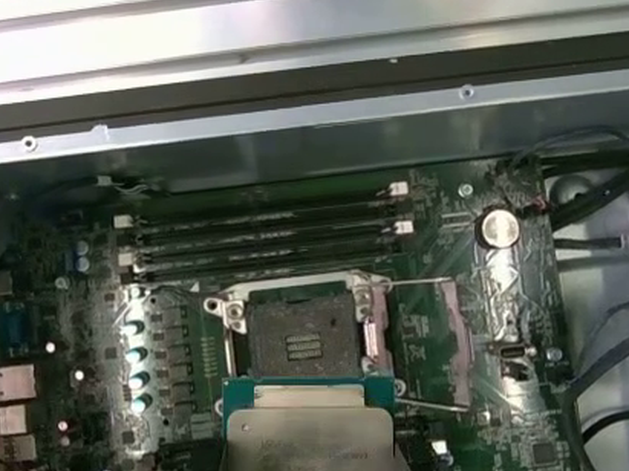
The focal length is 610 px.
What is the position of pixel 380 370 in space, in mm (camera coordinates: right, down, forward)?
(34, 71, 323)

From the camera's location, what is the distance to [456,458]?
331mm

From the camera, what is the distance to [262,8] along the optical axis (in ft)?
1.207

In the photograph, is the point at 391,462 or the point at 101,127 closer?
the point at 391,462

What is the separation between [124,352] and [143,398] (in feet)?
0.087

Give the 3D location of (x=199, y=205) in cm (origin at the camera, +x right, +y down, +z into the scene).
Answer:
(-6.3, -1.6, 33.2)

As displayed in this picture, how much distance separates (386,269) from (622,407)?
0.154m

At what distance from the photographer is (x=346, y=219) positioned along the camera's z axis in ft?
1.097

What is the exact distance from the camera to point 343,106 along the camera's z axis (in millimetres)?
190

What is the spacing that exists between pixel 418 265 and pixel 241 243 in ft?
0.321

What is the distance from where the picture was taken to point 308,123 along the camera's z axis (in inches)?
7.45

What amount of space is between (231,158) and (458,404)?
17.9 cm

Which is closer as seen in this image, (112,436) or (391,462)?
(391,462)

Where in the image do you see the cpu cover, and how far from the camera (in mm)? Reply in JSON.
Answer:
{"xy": [459, 346], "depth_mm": 335}

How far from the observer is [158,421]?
1.063ft

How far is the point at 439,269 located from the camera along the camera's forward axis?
33.7 cm

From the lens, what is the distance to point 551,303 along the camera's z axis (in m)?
0.339

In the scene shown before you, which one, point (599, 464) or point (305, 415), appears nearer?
point (305, 415)
